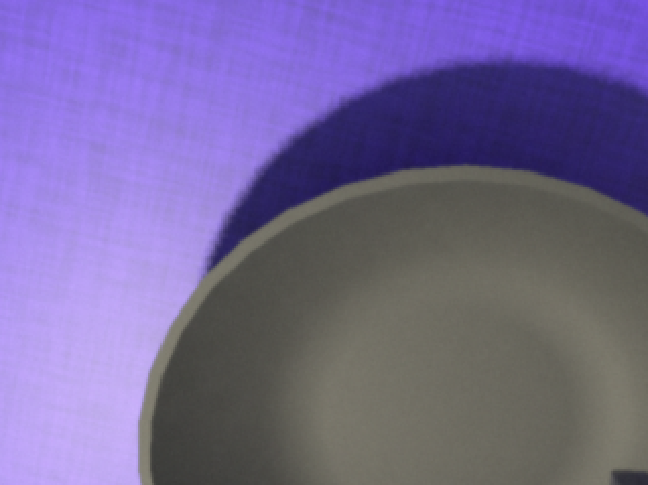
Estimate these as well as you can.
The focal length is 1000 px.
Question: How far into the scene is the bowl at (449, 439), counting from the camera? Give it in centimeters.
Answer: Around 26.0 cm.

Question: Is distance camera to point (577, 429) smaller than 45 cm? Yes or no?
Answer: yes

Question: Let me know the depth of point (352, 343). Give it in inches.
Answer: It's roughly 9.9 in from the lens.

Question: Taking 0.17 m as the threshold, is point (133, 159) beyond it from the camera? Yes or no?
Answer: yes

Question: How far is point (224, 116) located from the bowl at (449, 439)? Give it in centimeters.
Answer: Around 10.1 cm.

